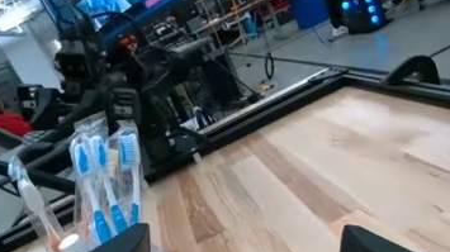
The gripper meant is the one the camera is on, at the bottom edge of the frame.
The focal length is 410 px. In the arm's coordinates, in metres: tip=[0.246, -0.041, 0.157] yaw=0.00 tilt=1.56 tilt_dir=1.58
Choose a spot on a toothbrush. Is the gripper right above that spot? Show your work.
Toothbrush: at (98, 143)
Spot straight below the gripper: below the picture
Error right in the picture ≈ -0.118 m
Error up in the picture ≈ 0.248 m
Picture right, in the arm's axes = (cos(yaw), sin(yaw)) = (cos(0.00), sin(0.00)) = (1.000, 0.000)
Picture up, in the arm's axes = (-sin(yaw), cos(yaw)) = (0.000, 1.000)
Move = error right * picture right + error up * picture up = -0.118 * (1.000, 0.000) + 0.248 * (0.000, 1.000) = (-0.118, 0.248) m
Target = tip + move = (0.246, -0.041) + (-0.118, 0.248) = (0.128, 0.207) m
Length of the move = sqrt((-0.118)^2 + 0.248^2) = 0.275 m
Lined up (within 0.02 m)? 0.275 >= 0.02, so no
